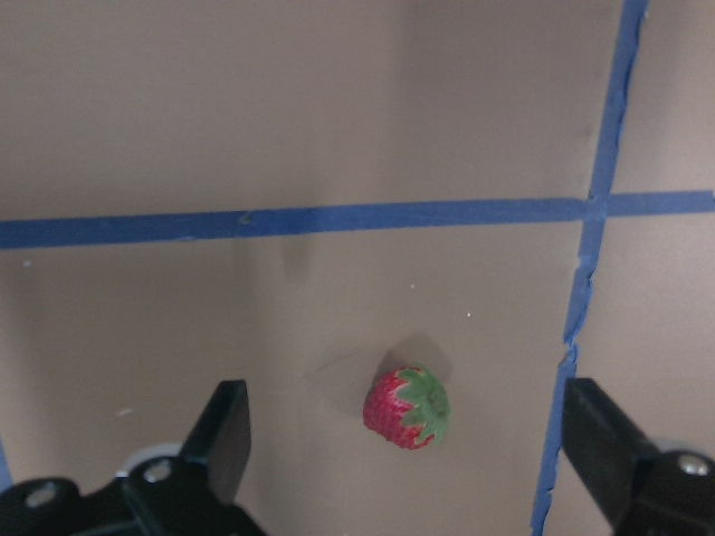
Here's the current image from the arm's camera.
Hey, which is nearer the camera, point (230,19) or point (696,437)? Format: JSON

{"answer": "point (230,19)"}

How far does point (458,297) lie from the point of view of this shot? Give it in millimetres. Format: JSON

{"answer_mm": 213}

Along the optical axis, what's the offset from point (625,264) to point (667,427)? Give it in millimetres. Format: JSON

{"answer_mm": 42}

How far does point (248,498) lie from the point of view of this shot? Give it in millimetres. Format: JSON

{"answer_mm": 228}

How far back from the lens is point (697,382)? Give it in millimetres. Format: JSON

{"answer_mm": 258}

I'm wondering how far point (667,427) is from point (696,437). Give it in millimetres. Format: JSON

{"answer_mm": 22}

